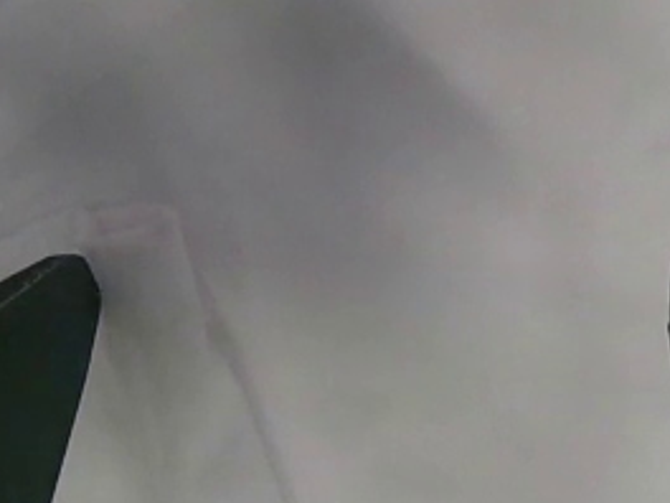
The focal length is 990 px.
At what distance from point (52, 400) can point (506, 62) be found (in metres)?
0.100

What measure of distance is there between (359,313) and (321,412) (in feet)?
0.072

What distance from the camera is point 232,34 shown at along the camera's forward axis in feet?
0.565

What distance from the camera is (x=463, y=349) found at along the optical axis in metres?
0.205

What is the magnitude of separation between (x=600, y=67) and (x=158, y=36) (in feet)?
0.276

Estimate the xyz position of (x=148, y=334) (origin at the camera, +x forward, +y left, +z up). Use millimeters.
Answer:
(190, 34, -14)

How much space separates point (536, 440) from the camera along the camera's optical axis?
0.218 metres

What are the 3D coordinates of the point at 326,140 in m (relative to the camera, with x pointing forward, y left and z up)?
(0.183, 0.001, 0.021)

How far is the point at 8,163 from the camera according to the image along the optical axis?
0.568ft

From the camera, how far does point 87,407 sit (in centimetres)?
19.3

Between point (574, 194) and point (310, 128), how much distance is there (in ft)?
0.185

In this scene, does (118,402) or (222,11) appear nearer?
(222,11)

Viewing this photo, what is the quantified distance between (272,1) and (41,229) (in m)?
0.056

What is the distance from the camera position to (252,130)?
0.588 feet

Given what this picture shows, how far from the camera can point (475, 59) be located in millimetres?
183

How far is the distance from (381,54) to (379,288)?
46 mm

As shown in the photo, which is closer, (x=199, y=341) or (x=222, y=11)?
(x=222, y=11)

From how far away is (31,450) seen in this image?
0.131 metres

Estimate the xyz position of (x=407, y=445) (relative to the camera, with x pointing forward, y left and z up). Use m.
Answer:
(0.211, -0.015, -0.039)

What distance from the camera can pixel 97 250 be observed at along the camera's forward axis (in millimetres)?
182
